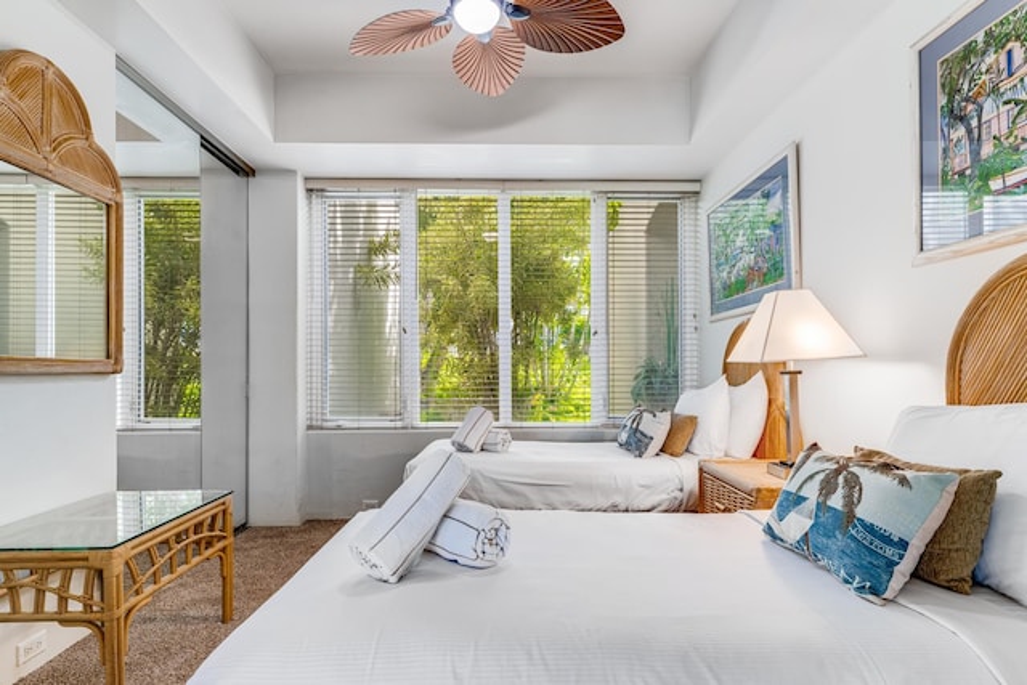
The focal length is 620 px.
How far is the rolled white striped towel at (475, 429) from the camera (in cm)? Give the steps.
Edge pixels: (487, 408), (459, 451)
Real span ≈ 31.3 cm
Apparent span = √((487 - 459)² + (451 - 408)²) = 51 px
Distance from the camera = focal length × real span / apparent span = 620 × 31.3 / 51 = 380.5 cm
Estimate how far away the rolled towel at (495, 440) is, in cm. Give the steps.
Edge pixels: (484, 440), (512, 440)
Real span ≈ 17.7 cm
Apparent span = 512 - 484 = 28 px
Distance from the camera = focal length × real span / apparent span = 620 × 17.7 / 28 = 391.9 cm
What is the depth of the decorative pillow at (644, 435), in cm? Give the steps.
Edge pixels: (618, 432), (668, 432)
Real span ≈ 29.3 cm
Apparent span = 668 - 618 = 50 px
Distance from the camera = focal length × real span / apparent span = 620 × 29.3 / 50 = 363.3 cm
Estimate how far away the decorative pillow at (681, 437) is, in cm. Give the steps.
Edge pixels: (686, 414), (672, 456)
Real span ≈ 25.5 cm
Apparent span = √((686 - 672)² + (456 - 414)²) = 44 px
Distance from the camera = focal length × real span / apparent span = 620 × 25.5 / 44 = 359.3 cm
